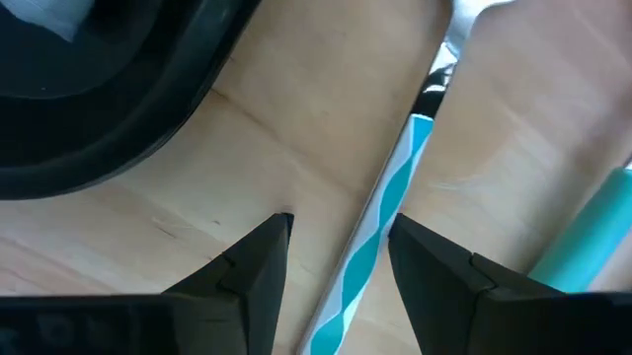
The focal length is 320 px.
Query: What distance is the spot at (593, 62) from the camera at? Use a full sentence.
Result: From where the picture was taken, the spot at (593, 62) is about 8.5cm away.
Query: From the camera's point of view, how much farther is the spot at (500, 24) than the spot at (246, 286)? Use a full sentence.
Result: Seen from the camera, the spot at (500, 24) lies further off than the spot at (246, 286) by about 2.1cm.
Query: Between the spot at (500, 24) and the spot at (219, 96), how far is it? Use a full sentence.
Result: The spot at (219, 96) and the spot at (500, 24) sit about 7.7cm from each other.
